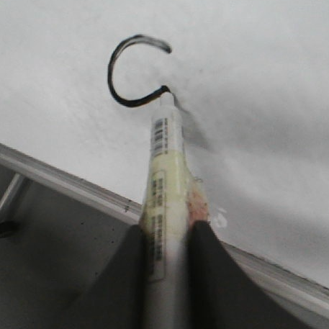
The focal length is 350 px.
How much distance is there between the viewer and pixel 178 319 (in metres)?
0.084

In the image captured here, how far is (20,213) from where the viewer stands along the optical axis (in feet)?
4.011

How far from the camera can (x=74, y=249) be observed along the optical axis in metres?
1.149

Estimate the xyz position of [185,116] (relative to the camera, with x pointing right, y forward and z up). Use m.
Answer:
(0.011, 0.186, 0.026)

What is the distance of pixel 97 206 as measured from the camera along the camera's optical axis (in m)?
0.257

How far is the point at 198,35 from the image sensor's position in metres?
0.159

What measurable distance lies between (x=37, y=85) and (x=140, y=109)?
0.075 meters

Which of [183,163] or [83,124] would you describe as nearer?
[183,163]

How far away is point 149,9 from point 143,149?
8.1 cm

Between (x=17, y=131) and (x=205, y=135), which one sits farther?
(x=17, y=131)

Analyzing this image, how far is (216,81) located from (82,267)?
1064mm

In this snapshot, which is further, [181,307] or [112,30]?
[112,30]

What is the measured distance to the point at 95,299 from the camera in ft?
0.241

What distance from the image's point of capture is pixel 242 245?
0.715ft

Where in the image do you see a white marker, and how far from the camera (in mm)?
(164, 176), 121 mm

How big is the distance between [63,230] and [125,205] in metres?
0.996

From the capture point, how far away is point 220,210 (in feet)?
0.693

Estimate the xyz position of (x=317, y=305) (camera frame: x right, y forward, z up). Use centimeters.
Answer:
(8.9, 21.0, -8.2)
